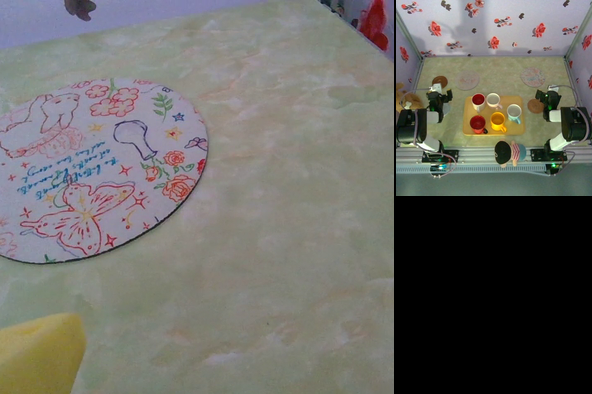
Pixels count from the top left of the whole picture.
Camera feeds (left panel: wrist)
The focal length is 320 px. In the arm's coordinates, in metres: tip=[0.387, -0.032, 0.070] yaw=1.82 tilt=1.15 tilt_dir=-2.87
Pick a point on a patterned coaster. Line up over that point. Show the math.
Patterned coaster: at (79, 170)
Going straight down, the gripper lands at: (251, 373)
Error right in the picture ≈ -0.112 m
Error up in the picture ≈ 0.125 m
Picture right, in the arm's axes = (cos(yaw), sin(yaw)) = (cos(1.82), sin(1.82)) = (-0.247, 0.969)
Picture up, in the arm's axes = (-sin(yaw), cos(yaw)) = (-0.969, -0.247)
Move = error right · picture right + error up · picture up = -0.112 · (-0.247, 0.969) + 0.125 · (-0.969, -0.247) = (-0.093, -0.139) m
New position = tip + move = (0.387, -0.032) + (-0.093, -0.139) = (0.294, -0.171) m
Distance to move = √((-0.093)² + (-0.139)²) = 0.167 m
Lined up before moving (within 0.02 m)? 0.167 ≥ 0.02, so no
